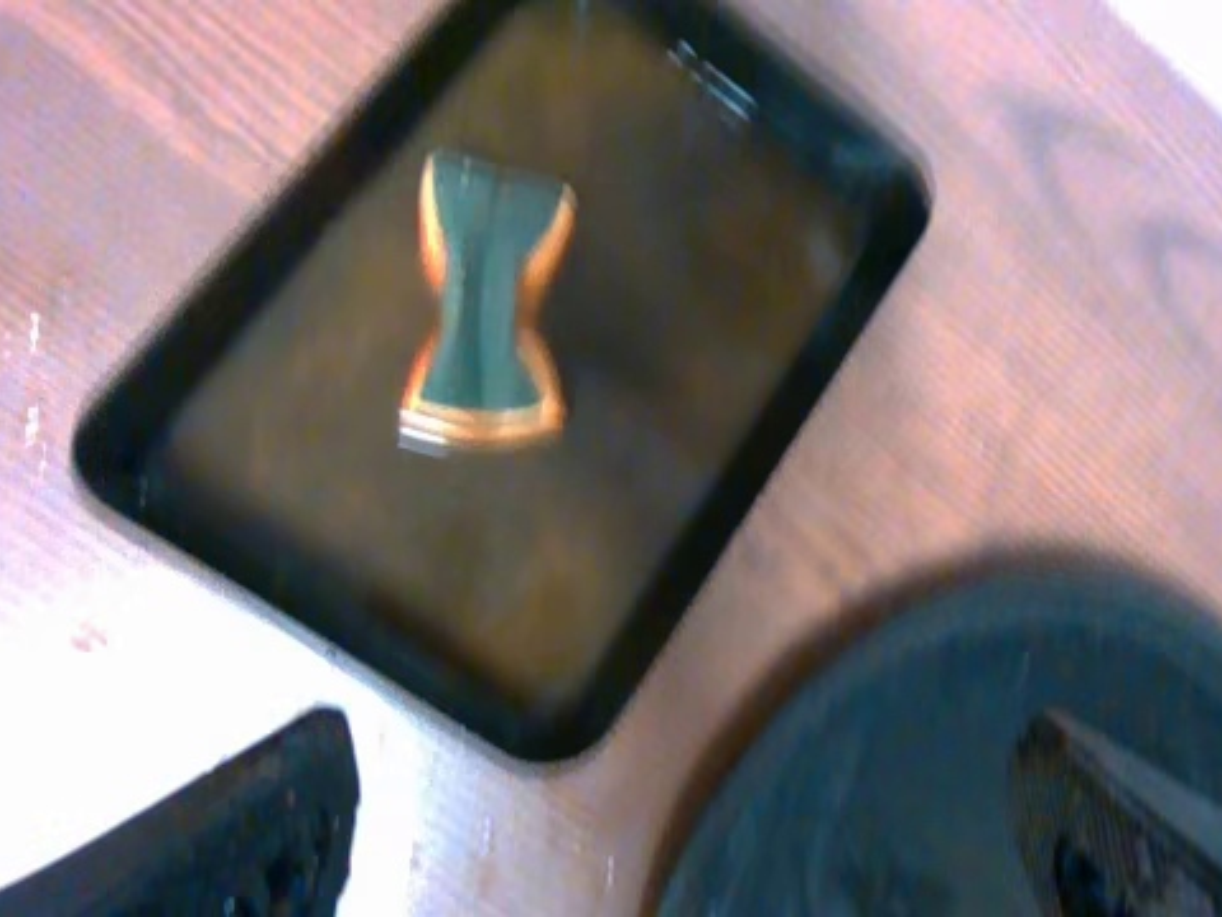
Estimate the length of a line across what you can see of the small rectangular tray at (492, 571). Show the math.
Real span: about 19.6 cm
Edges: (292, 181), (764, 478)
Apparent span = sqrt((764 - 292)^2 + (478 - 181)^2) = 558 px
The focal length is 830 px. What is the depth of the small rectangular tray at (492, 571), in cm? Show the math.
Distance from the camera = focal length * real span / apparent span = 830 * 19.6 / 558 = 29.2 cm
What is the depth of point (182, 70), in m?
0.289
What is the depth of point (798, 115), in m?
0.334
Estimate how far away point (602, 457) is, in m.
0.317
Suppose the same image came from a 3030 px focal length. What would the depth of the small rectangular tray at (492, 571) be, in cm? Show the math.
Distance from the camera = focal length * real span / apparent span = 3030 * 19.6 / 558 = 106.4 cm
